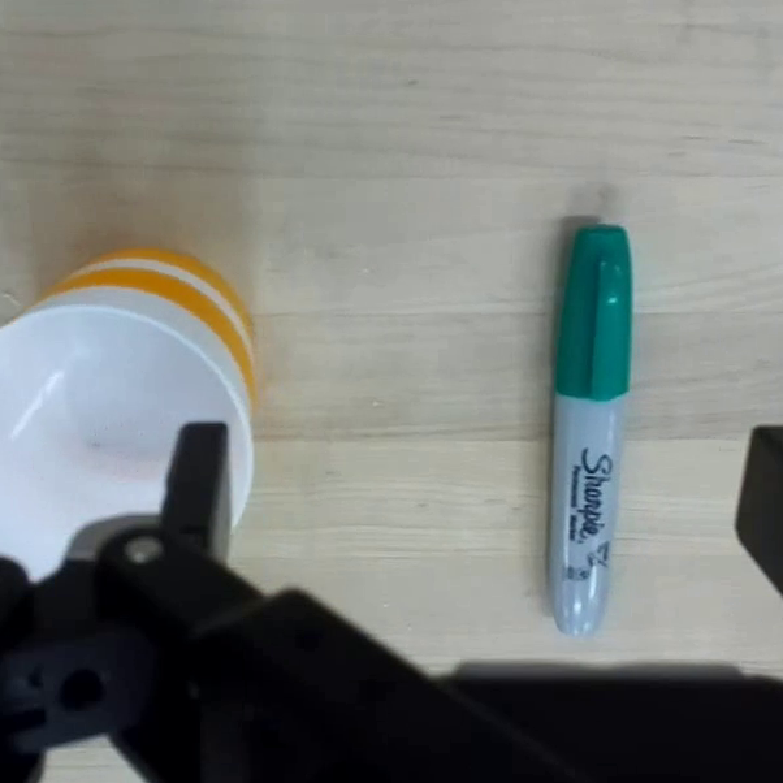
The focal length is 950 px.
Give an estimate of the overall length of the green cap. Estimated 5.2 centimeters.
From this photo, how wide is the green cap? Around 2.1 centimeters across.
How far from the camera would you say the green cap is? I'd say 28.3 centimeters.
